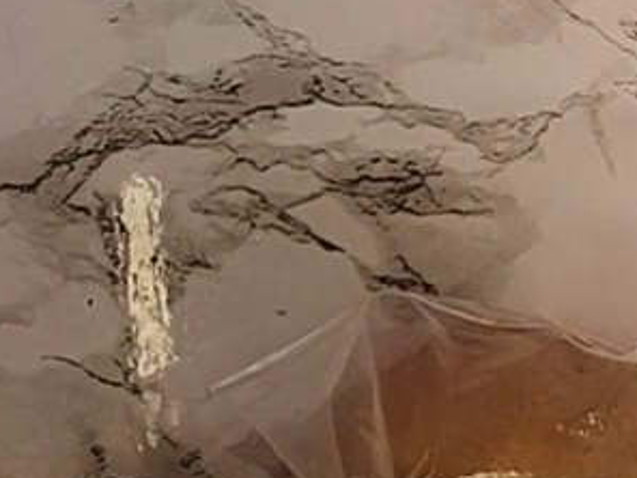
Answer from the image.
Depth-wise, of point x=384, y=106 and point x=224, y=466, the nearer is point x=224, y=466.
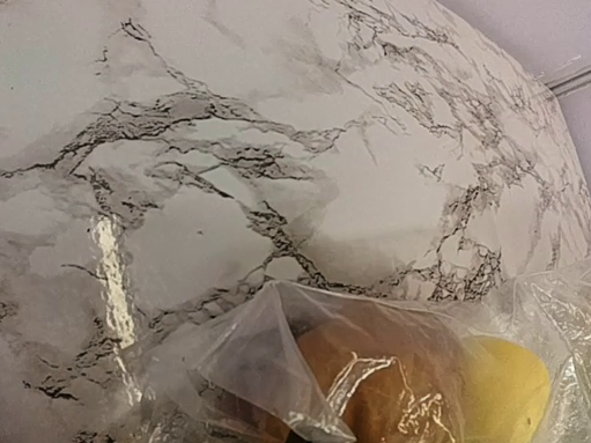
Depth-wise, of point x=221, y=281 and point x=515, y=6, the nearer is point x=221, y=281.
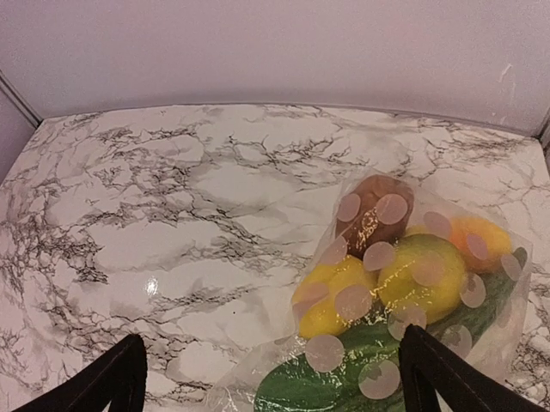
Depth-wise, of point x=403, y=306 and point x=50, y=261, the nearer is point x=403, y=306.
